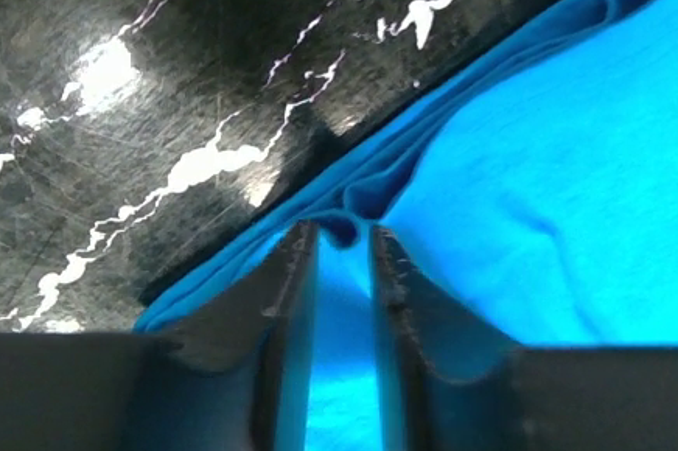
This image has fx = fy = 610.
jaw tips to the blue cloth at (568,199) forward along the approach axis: 4.6 centimetres
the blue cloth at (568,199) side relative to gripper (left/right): right
